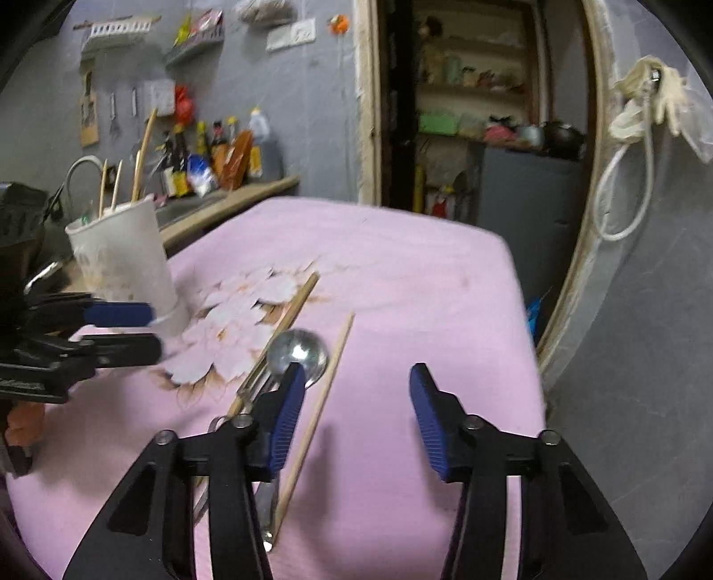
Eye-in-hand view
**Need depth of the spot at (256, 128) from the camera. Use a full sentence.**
The camera is separated from the spot at (256, 128) by 68.6 centimetres.

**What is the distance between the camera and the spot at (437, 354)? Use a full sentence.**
Relative to the camera, the spot at (437, 354) sits at a depth of 19.5 centimetres.

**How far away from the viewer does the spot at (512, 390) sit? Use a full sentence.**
The camera is separated from the spot at (512, 390) by 15.8 centimetres.

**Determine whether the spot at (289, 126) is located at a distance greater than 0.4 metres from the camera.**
Yes.

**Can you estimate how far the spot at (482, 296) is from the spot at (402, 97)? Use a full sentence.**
The distance of the spot at (402, 97) from the spot at (482, 296) is about 142.5 centimetres.

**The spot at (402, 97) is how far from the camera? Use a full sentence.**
The z-distance from the camera to the spot at (402, 97) is 117.1 centimetres.

